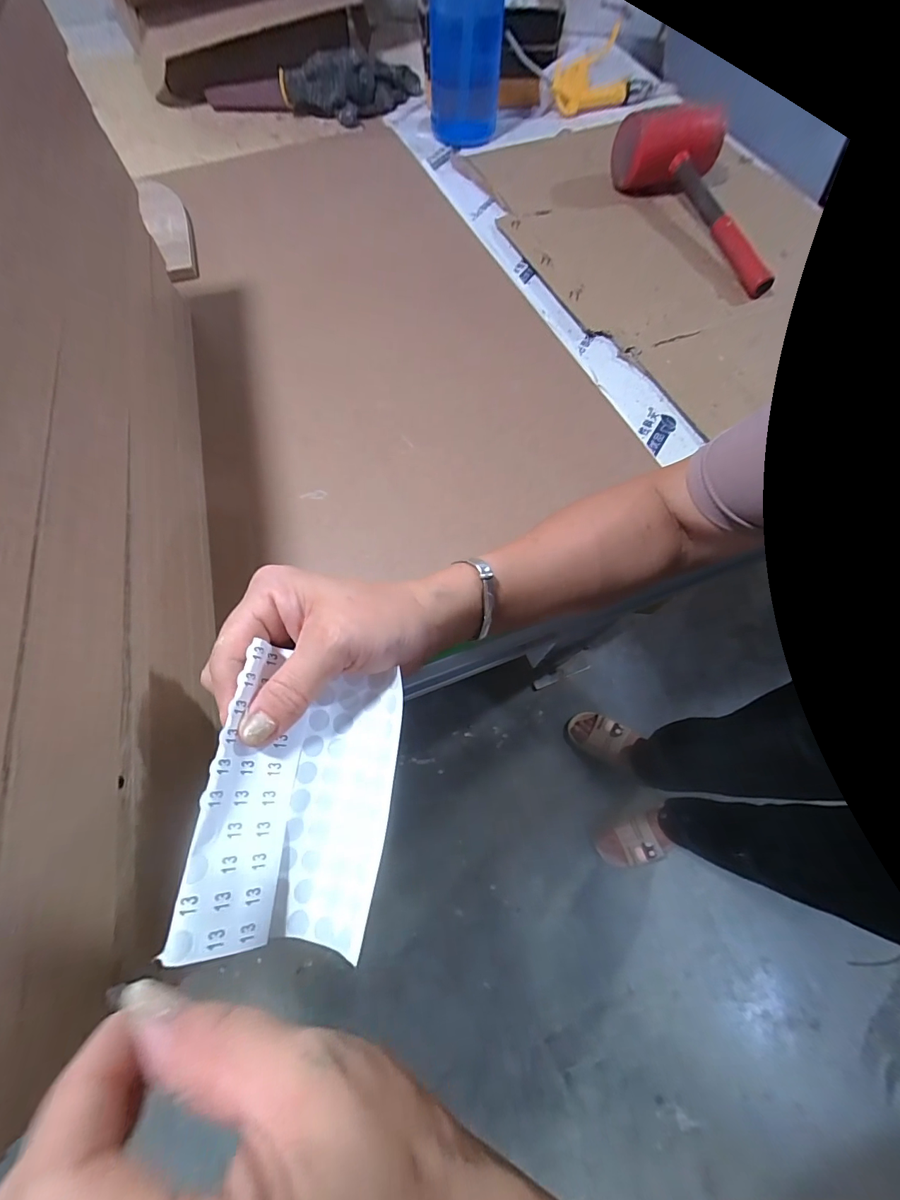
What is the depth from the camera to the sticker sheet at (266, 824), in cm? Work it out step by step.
Edges: (258, 639), (185, 967)
Actual size across the line of sight ~ 14.7 cm
Size in the image = sqrt((258 - 185)**2 + (967 - 639)**2) = 336 px
Focal length ~ 420 px
Distance from the camera = focal length * actual size / size in the image = 420 * 14.7 / 336 = 18.4 cm
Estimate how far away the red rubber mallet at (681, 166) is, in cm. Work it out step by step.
Edges: (691, 105), (751, 300)
Actual size across the line of sight ~ 26.3 cm
Size in the image = sqrt((751 - 691)**2 + (300 - 105)**2) = 204 px
Distance from the camera = focal length * actual size / size in the image = 420 * 26.3 / 204 = 54.1 cm
